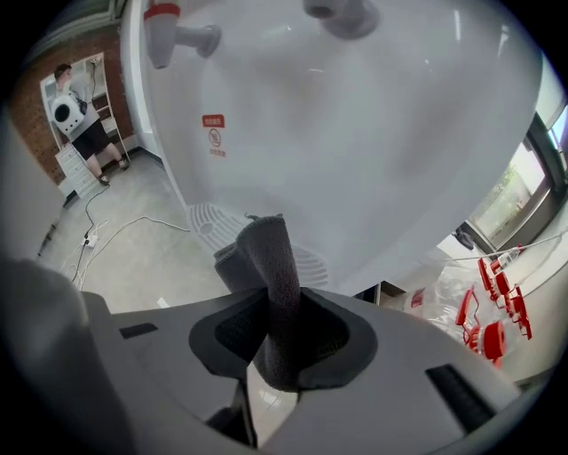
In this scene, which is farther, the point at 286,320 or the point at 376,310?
the point at 286,320

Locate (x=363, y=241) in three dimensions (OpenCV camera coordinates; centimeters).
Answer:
(7.0, 1.5, 10.9)

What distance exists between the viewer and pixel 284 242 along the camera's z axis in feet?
0.33

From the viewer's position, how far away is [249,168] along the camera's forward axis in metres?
0.12

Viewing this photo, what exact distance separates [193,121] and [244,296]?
7.23 inches

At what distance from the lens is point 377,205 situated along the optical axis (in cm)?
8.8

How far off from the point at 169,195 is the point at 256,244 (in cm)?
120.7

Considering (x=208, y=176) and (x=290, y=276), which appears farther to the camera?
(x=208, y=176)

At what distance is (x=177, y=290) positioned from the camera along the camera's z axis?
499mm

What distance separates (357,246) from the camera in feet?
0.38

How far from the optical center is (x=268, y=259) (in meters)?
0.10

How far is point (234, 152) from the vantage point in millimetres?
120

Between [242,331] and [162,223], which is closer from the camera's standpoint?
[242,331]

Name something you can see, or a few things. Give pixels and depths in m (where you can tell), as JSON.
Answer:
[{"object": "water dispenser", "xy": [374, 133]}, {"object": "cloth", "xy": [264, 252], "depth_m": 0.098}]

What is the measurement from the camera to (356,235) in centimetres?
11.0

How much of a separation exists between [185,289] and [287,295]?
0.67 meters

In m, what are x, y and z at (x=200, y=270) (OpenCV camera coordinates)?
(-0.402, 0.218, 0.563)

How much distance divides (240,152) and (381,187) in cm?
12.4
